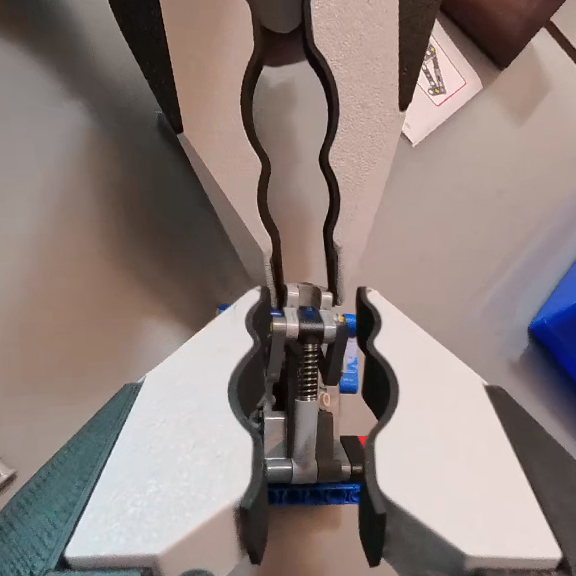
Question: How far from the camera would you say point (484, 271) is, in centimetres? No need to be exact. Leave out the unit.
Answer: 26

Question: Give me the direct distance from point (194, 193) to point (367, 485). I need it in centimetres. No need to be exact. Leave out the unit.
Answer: 17

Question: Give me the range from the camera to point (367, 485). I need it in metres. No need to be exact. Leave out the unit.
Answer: 0.07

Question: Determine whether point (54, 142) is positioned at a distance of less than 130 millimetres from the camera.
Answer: no

